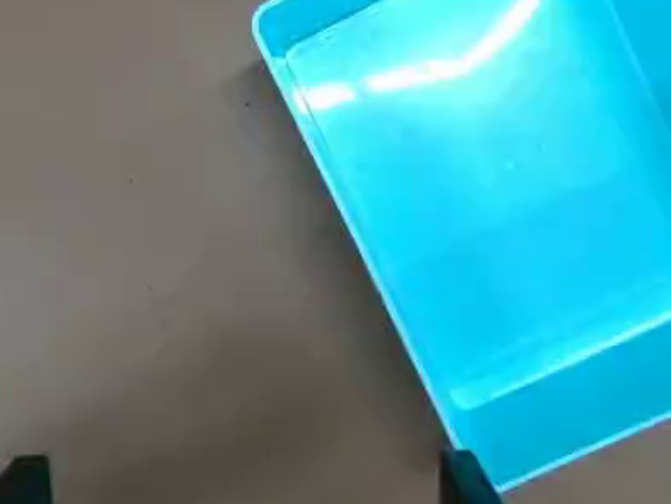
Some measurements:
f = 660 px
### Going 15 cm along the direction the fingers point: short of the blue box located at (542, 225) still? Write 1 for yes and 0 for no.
1

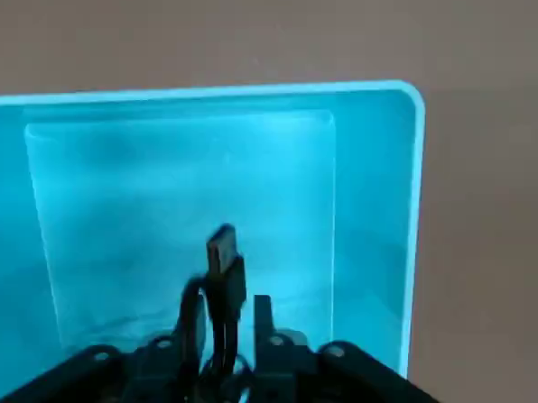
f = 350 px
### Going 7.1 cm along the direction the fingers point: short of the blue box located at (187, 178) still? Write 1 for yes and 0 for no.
1

